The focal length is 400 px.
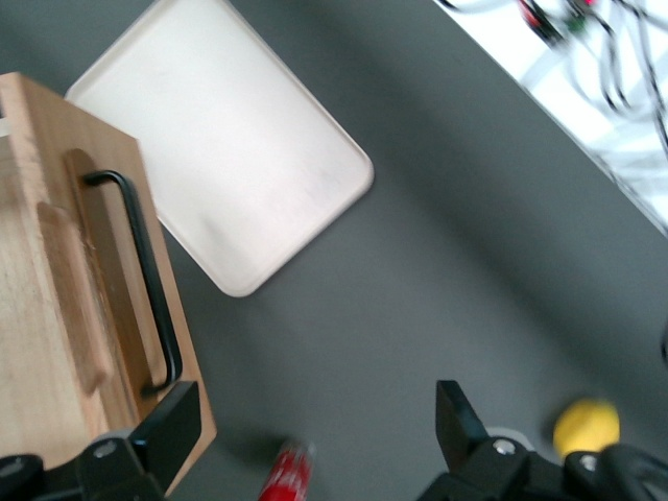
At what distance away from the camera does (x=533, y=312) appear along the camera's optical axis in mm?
530

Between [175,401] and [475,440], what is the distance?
8.9 centimetres

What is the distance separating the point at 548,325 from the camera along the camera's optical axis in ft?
1.737

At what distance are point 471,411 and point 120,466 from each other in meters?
0.092

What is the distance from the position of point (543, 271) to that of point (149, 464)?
532 mm

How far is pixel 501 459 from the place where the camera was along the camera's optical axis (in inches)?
3.58

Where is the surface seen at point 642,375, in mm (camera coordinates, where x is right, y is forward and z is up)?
(399, 523, -163)

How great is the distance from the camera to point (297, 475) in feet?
1.566

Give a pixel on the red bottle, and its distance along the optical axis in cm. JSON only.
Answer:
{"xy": [287, 475], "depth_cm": 47.1}

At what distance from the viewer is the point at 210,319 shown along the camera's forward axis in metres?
0.566

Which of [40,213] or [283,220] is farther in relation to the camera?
[283,220]

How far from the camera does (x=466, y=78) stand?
53.1cm

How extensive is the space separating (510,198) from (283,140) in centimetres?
31.5

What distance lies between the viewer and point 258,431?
22.13 inches

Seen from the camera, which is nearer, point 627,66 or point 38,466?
point 38,466

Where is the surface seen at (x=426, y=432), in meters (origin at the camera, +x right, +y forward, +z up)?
(0.119, 0.544, -0.247)

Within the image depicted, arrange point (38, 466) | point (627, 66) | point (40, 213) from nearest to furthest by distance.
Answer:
point (38, 466) < point (40, 213) < point (627, 66)

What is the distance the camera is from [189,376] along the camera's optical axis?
0.952 feet
